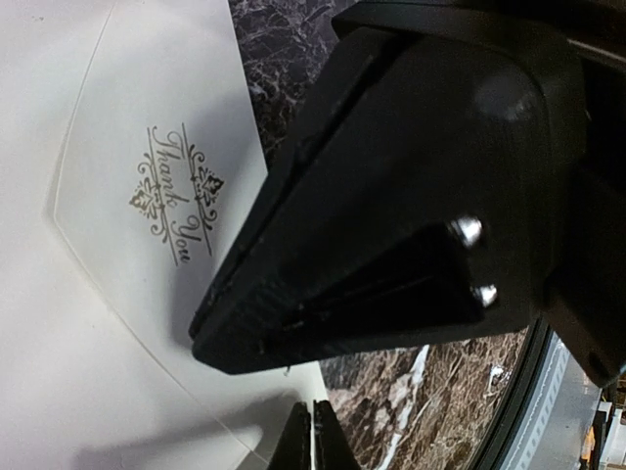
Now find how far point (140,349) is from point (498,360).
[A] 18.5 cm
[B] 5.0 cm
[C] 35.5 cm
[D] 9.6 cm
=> A
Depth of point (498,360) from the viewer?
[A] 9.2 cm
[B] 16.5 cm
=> B
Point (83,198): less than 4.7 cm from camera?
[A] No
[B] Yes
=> A
